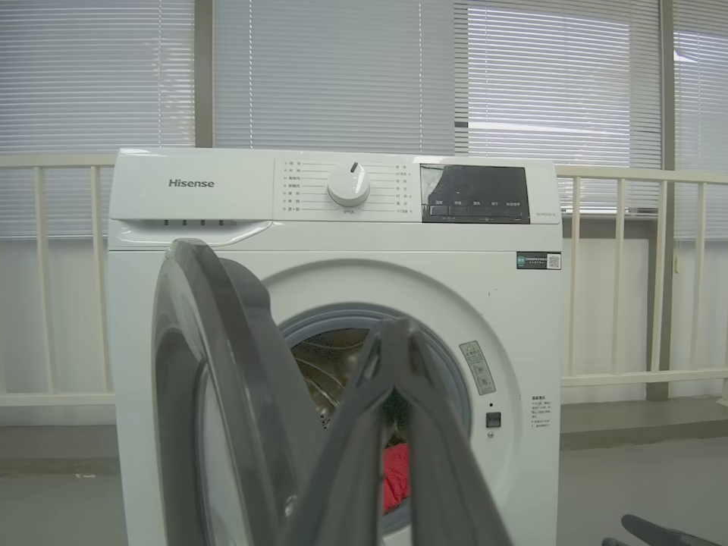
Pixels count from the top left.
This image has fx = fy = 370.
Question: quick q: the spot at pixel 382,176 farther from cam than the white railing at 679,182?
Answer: Nope.

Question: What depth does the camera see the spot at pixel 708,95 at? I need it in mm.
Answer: 1367 mm.

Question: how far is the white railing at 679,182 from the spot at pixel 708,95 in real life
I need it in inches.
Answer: 17.8 in.

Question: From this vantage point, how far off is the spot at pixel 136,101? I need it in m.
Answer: 1.421 m.

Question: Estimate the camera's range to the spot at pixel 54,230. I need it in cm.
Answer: 133.4 cm.

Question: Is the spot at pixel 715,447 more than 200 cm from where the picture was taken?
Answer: Nope.

